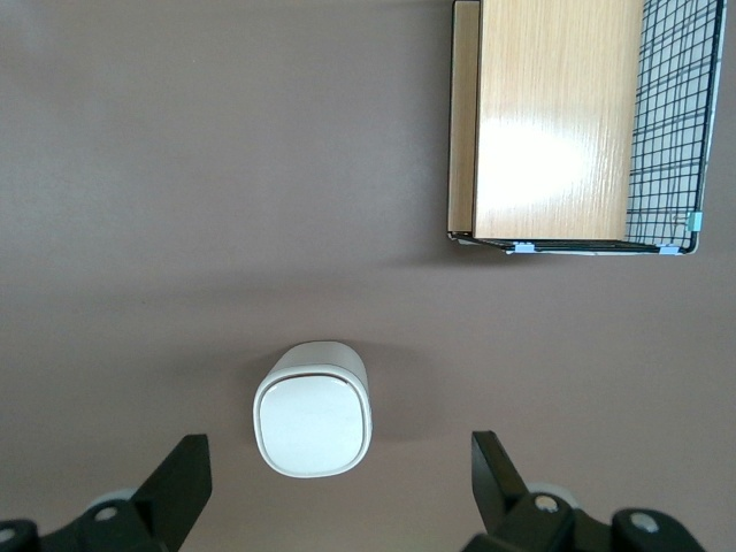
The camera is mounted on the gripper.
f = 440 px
- Please report the distance between the lens and the spot at pixel <422, 484>.
(1) 0.644 m (2) 1.129 m
- (1) 0.644 m
- how far is it the spot at pixel <679, 79> to the spot at pixel <565, 242>
(1) 0.346 m (2) 0.168 m
- (2) 0.168 m
- Which is nearer to us in this shot, the spot at pixel <679, 79> or the spot at pixel <444, 523>?
(1) the spot at pixel <679, 79> (2) the spot at pixel <444, 523>
- (1) the spot at pixel <679, 79>
- Please estimate how far the spot at pixel <547, 281> lies from the spot at pixel <422, 484>.
(1) 0.574 m (2) 0.344 m
- (2) 0.344 m
